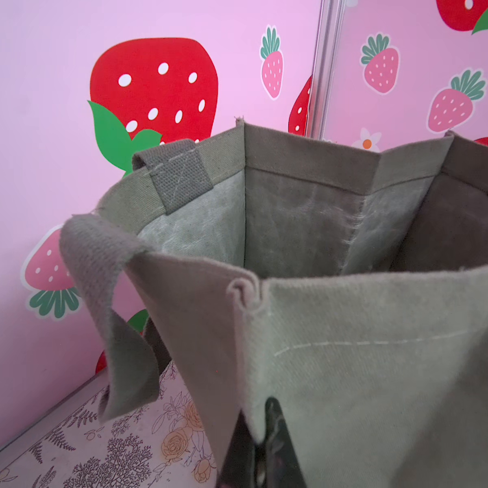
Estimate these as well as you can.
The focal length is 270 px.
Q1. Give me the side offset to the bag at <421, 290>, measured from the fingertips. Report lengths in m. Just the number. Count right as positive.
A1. 0.045

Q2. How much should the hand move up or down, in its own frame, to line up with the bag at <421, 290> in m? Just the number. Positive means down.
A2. -0.043

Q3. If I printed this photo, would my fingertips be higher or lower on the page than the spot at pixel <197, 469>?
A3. higher

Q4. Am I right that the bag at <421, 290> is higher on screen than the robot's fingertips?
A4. yes

